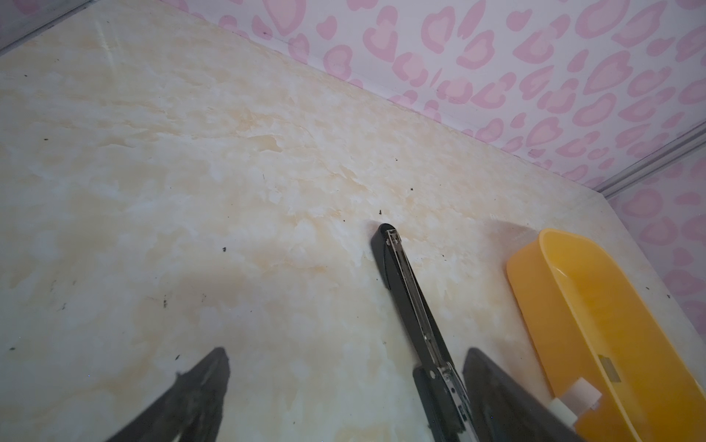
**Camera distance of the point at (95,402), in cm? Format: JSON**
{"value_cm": 15.4}

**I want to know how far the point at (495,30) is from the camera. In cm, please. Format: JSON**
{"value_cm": 43.3}

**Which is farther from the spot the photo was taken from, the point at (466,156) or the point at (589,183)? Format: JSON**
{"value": "point at (589,183)"}

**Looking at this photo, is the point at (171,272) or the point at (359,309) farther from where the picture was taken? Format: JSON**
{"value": "point at (359,309)"}

